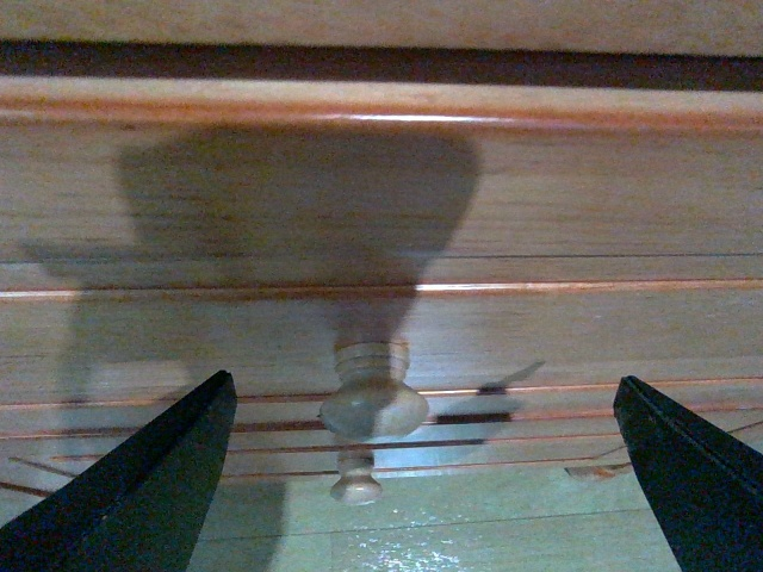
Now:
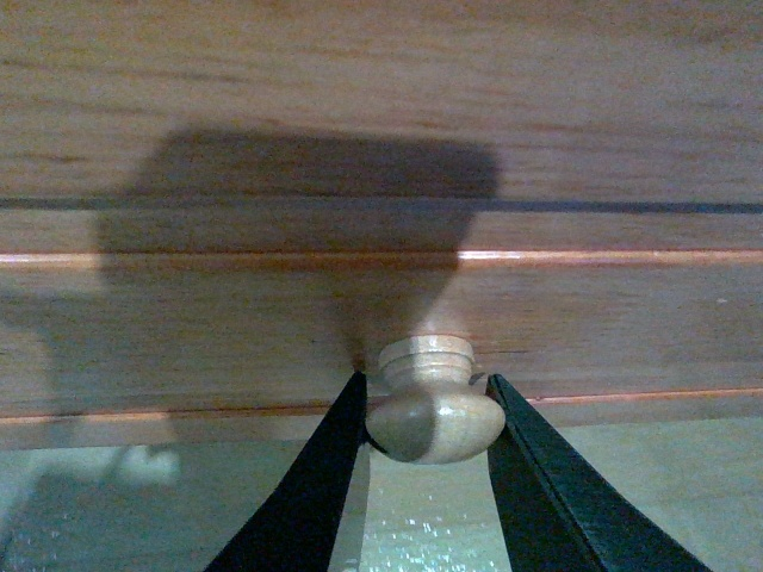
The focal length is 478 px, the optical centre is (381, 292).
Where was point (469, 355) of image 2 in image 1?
moved
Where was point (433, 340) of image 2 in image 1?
moved
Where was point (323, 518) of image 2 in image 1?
on the gripper
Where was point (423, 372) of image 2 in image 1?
moved
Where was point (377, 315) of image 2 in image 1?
moved
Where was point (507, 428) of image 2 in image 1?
on the gripper
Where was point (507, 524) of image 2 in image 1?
on the gripper
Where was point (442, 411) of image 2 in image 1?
moved
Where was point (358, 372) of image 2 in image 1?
on the gripper
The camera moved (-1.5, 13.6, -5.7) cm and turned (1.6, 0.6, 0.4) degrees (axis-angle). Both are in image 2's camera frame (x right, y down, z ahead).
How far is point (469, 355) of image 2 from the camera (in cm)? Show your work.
In image 1: it moved, so can't triangulate
Depth: about 8.5 cm
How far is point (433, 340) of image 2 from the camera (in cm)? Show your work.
In image 1: it moved, so can't triangulate
Depth: about 8.2 cm
